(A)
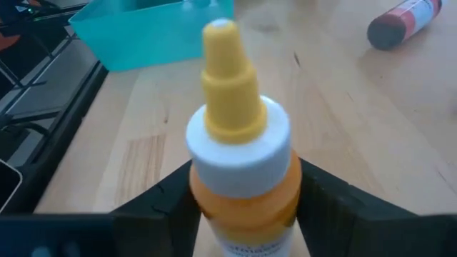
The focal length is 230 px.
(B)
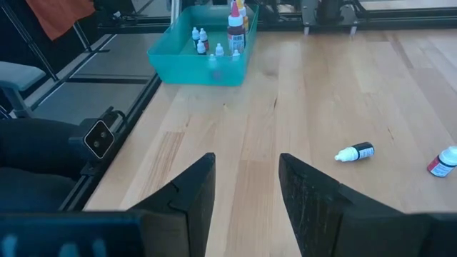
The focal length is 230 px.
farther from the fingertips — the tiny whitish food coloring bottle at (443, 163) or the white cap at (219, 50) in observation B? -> white cap
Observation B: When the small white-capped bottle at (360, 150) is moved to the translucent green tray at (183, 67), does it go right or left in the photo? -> left
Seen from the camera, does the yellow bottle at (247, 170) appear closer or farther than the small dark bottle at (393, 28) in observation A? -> closer
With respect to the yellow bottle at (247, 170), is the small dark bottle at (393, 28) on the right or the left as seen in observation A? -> right
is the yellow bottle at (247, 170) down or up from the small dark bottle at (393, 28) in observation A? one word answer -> down
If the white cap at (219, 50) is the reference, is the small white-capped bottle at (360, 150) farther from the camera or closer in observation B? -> closer
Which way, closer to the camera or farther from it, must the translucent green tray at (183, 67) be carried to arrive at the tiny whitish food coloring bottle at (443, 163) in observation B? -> closer
